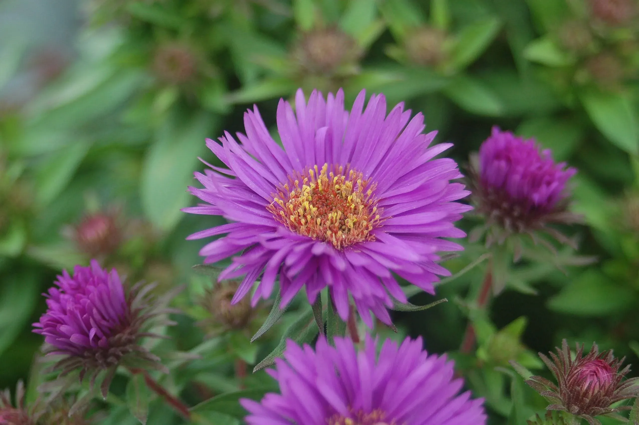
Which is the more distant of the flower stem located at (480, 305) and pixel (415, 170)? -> The flower stem located at (480, 305).
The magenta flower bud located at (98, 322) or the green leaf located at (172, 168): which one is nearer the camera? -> The magenta flower bud.
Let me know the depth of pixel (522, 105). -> About 6.4 inches.
